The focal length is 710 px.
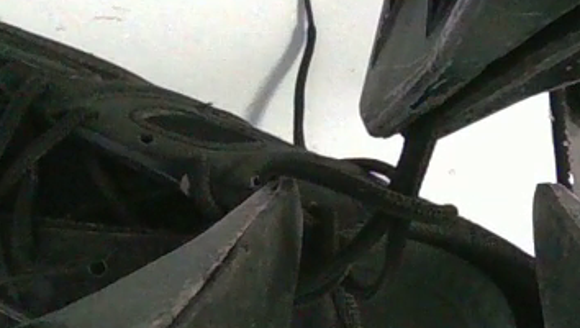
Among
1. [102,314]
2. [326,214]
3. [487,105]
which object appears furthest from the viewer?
[326,214]

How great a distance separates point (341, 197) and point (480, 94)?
0.237 ft

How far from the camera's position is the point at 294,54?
0.312 meters

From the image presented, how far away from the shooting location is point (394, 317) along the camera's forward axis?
8.86 inches

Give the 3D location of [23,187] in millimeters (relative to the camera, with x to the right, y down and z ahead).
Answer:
(-60, 5, 177)

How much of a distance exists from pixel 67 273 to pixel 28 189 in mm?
21

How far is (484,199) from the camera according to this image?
13.31 inches

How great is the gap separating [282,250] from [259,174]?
0.161ft

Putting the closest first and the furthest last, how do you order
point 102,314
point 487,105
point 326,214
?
point 102,314, point 487,105, point 326,214

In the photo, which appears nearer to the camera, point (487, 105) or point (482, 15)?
point (482, 15)

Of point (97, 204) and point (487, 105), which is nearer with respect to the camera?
point (487, 105)

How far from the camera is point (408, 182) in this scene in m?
0.155

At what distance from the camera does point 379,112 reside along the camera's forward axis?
0.475 ft

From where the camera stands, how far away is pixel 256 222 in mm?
119

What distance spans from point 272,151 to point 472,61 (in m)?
0.094

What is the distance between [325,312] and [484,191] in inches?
7.14

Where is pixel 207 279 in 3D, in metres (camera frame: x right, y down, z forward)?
(-0.010, 0.015, 0.096)

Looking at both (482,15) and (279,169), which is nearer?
(482,15)

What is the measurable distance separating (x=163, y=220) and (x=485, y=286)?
0.372 ft

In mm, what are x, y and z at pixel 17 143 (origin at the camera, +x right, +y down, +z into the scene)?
(-63, -5, 181)

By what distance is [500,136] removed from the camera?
35.3 cm

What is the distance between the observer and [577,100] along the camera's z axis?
0.381 metres

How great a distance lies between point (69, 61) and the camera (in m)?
0.210
